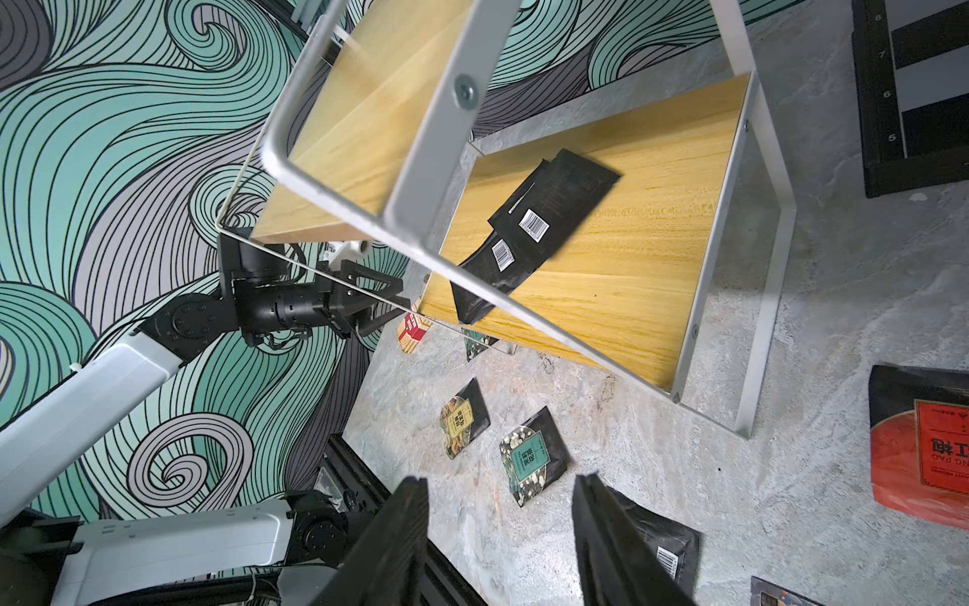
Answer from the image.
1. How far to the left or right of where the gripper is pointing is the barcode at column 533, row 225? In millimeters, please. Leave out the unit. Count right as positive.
32
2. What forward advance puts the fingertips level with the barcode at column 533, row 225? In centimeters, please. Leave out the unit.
22.2
